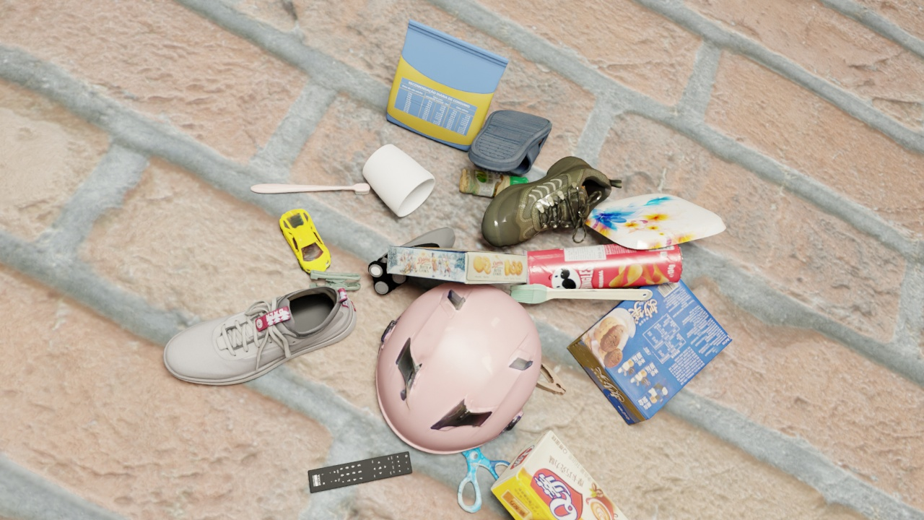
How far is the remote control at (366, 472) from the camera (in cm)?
90.9
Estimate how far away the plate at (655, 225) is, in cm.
106.1
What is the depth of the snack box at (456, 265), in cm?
93.0
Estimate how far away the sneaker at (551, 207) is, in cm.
102.9
